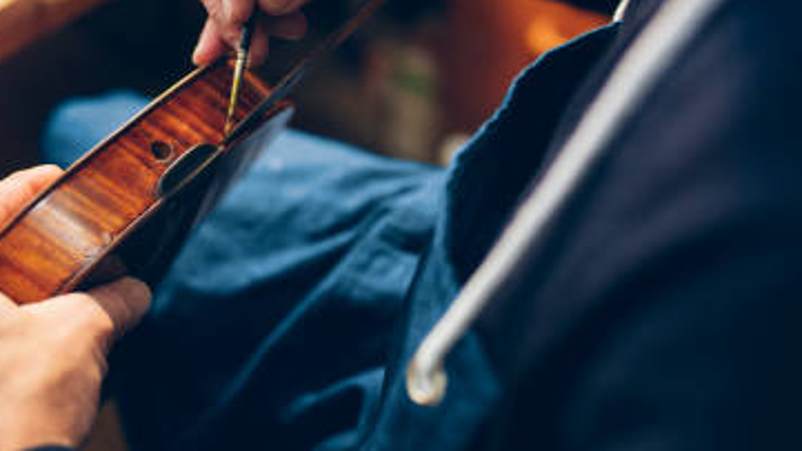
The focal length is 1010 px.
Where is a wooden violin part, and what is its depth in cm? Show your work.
Pixel: (134, 192)
Edge pixels: (3, 292), (267, 89)
Apparent span = sqrt((267 - 3)^2 + (292 - 89)^2) = 333 px
Physical span: about 14.0 cm
Distance = focal length * physical span / apparent span = 1010 * 14.0 / 333 = 42.5 cm
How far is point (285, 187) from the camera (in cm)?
58.2
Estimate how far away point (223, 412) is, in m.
0.517
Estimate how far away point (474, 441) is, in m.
0.365
